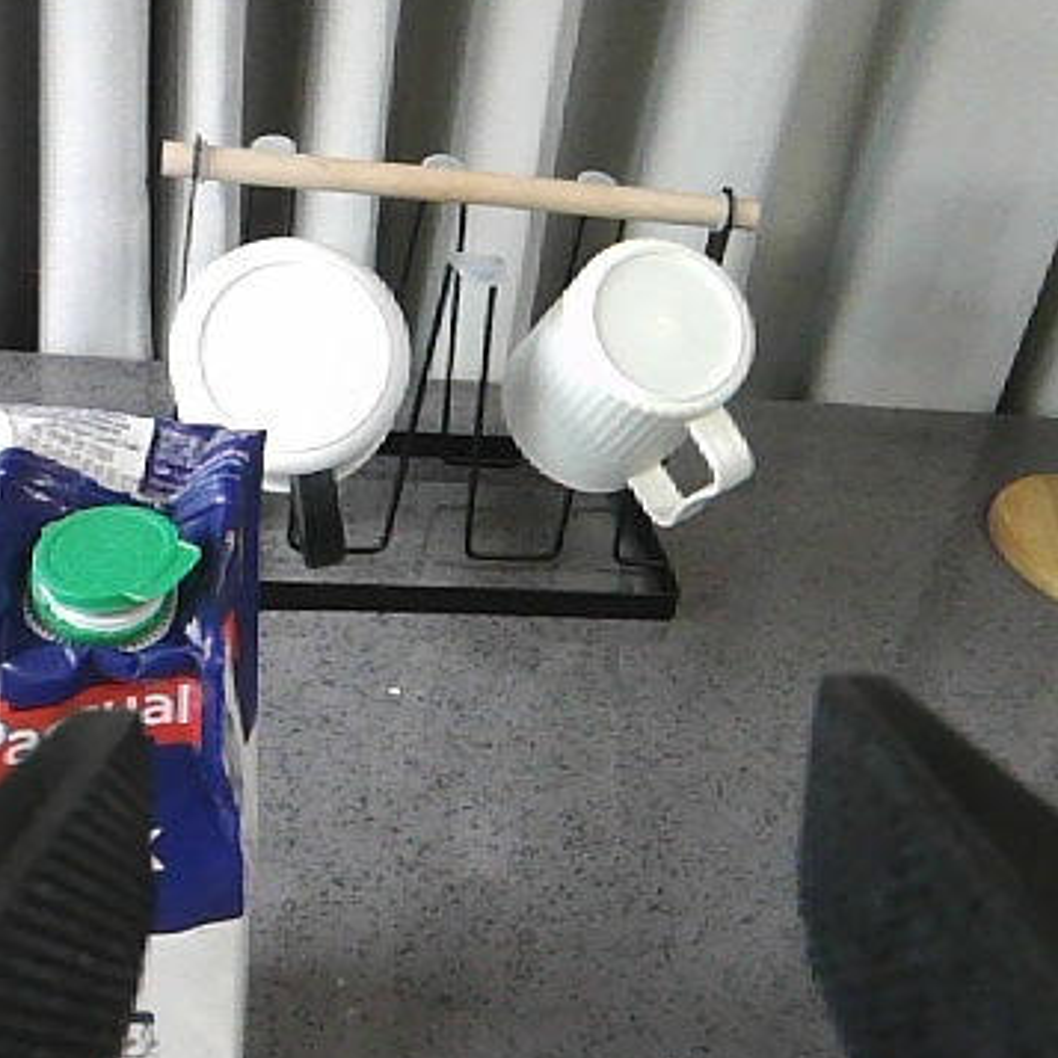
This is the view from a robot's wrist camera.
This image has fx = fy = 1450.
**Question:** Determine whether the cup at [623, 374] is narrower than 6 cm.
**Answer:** no

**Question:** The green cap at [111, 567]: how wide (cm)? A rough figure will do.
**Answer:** My estimate is 3 cm.

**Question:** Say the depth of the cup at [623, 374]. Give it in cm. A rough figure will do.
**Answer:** Roughly 55 cm from the viewpoint.

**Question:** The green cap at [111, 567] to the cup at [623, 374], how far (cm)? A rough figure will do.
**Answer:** It comes to 28 cm.

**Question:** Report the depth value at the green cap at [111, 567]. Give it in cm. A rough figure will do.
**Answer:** Estimated at 31 cm.

